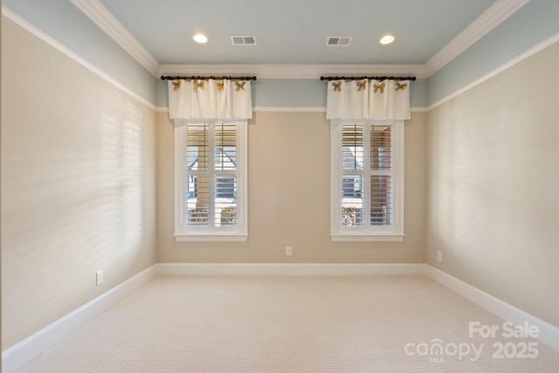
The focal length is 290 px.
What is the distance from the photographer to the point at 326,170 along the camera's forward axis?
386cm

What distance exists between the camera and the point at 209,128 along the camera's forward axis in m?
3.88

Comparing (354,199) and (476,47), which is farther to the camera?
(354,199)

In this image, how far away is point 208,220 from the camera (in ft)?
12.8

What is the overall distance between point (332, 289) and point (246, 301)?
1020 mm

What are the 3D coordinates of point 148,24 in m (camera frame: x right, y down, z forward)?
(-1.31, -1.63, 2.92)

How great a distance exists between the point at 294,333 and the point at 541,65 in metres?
3.00

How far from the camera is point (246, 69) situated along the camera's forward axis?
3791mm

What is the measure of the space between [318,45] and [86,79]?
2369mm

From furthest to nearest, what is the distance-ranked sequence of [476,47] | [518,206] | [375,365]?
[476,47]
[518,206]
[375,365]

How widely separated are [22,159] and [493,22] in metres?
4.16

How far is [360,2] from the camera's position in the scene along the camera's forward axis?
2621 mm

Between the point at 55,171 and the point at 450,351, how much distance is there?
3396mm

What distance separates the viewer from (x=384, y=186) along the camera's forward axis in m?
3.91

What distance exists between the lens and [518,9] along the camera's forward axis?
254 cm

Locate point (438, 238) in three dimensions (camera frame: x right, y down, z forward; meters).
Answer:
(1.99, 0.65, 3.64)

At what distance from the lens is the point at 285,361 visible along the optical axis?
214 centimetres

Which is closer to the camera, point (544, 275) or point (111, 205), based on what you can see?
point (544, 275)

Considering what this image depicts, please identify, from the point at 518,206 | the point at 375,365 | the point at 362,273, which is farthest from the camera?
the point at 362,273

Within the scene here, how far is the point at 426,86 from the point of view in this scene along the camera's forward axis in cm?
388

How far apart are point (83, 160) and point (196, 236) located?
66.4 inches

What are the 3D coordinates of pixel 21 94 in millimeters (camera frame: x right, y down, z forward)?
(-1824, -648, 2053)

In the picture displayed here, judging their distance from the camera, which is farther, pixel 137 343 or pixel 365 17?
pixel 365 17
